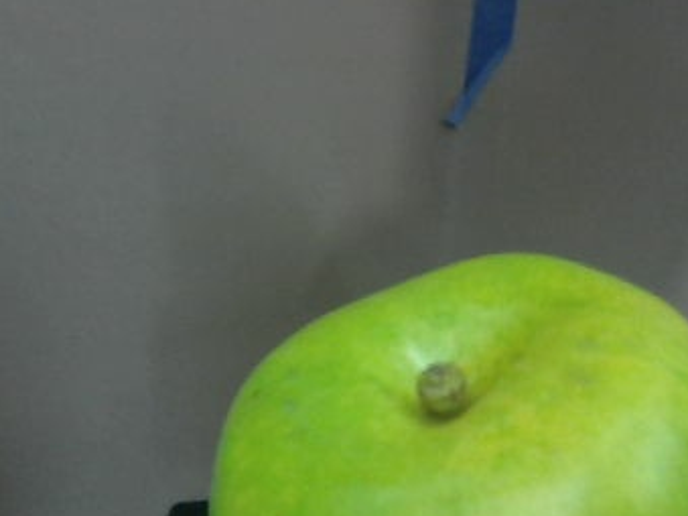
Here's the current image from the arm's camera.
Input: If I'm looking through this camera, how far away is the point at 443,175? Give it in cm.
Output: It's roughly 20.0 centimetres from the lens.
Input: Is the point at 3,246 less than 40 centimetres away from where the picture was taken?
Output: yes
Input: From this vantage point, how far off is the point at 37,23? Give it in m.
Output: That's 0.178 metres.
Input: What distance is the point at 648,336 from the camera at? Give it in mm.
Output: 140 millimetres from the camera.
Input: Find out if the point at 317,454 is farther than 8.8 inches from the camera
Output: no
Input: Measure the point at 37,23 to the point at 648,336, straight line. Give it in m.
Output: About 0.123 metres apart.
